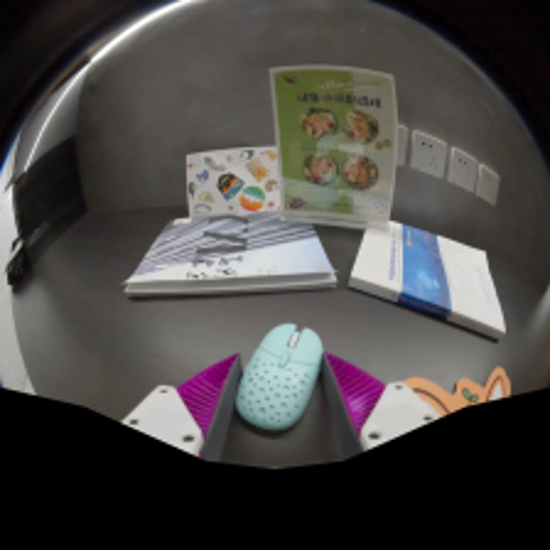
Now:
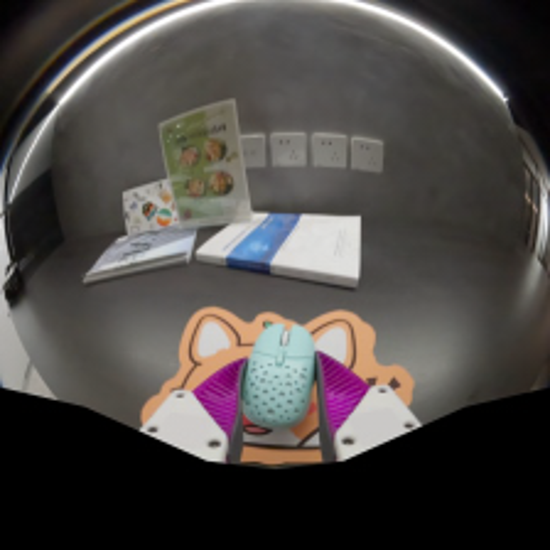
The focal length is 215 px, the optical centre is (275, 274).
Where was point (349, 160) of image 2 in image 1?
[476, 186]
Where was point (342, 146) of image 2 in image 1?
[473, 169]
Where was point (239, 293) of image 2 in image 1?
[429, 351]
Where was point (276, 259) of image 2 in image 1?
[453, 303]
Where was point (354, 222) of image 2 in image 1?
[481, 257]
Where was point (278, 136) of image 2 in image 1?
[421, 136]
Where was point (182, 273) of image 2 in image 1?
[333, 308]
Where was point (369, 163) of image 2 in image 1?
[488, 194]
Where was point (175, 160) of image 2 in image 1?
[294, 123]
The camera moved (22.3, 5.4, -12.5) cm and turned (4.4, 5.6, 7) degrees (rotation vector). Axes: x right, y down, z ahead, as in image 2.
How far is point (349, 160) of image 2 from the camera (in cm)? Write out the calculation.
Match in image 1: (476, 186)
Lens distortion: too large to triangulate
Depth by eye ≈ 47.5 cm
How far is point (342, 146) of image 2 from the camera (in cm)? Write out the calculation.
Match in image 1: (473, 169)
Lens distortion: too large to triangulate
Depth by eye ≈ 45.2 cm
